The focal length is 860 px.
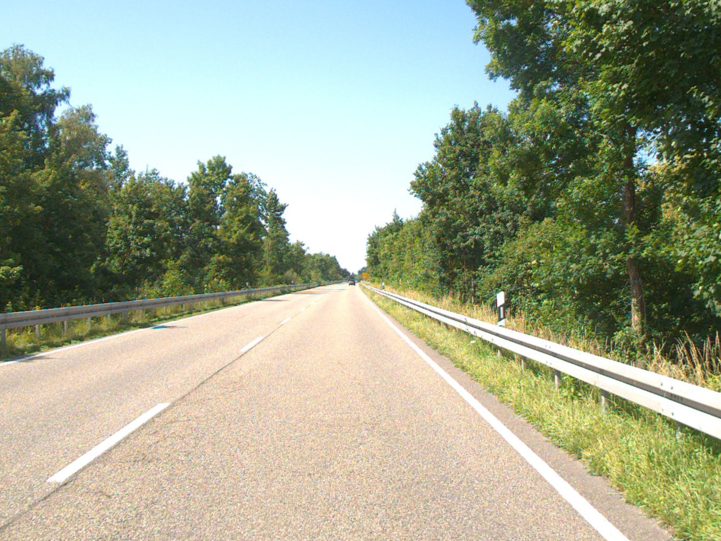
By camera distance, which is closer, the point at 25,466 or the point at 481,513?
the point at 481,513

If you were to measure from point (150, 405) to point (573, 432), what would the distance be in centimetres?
522

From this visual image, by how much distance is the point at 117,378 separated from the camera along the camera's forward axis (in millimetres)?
13505

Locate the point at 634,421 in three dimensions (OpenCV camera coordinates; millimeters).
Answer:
(2367, 1245, 7408)

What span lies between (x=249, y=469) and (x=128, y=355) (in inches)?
446

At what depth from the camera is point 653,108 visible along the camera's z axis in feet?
49.6

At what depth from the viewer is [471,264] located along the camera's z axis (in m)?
45.7

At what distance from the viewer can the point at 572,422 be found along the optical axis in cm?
828

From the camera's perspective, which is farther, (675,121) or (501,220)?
(501,220)

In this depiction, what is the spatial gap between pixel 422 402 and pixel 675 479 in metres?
5.31

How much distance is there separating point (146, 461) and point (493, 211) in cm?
3588

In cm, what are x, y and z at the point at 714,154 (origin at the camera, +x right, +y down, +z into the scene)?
(513, -160, 1240)

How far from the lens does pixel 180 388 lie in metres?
12.2

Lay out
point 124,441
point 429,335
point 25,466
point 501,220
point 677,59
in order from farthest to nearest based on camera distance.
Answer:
point 501,220, point 429,335, point 677,59, point 124,441, point 25,466

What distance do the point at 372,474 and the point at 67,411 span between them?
4758 millimetres

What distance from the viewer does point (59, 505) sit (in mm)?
5889

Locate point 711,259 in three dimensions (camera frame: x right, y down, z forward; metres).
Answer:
(5.29, -0.15, 12.91)

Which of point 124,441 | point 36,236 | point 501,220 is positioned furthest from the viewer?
point 501,220

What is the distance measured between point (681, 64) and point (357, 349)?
8.90 metres

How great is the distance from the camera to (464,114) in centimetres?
4476

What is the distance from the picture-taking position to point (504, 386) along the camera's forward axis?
37.7ft

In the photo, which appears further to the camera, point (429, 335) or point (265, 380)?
point (429, 335)

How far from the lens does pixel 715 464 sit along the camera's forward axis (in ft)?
20.3
